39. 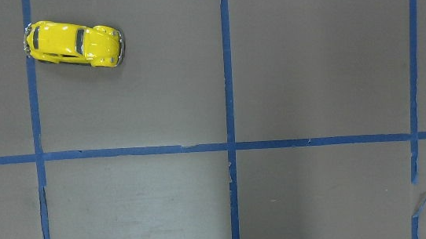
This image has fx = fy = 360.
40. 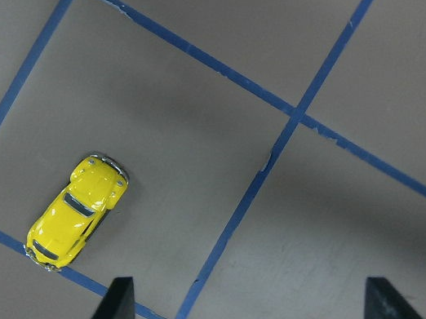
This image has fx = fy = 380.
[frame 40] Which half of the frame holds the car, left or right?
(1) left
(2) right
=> (1) left
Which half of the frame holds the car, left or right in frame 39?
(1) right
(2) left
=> (2) left
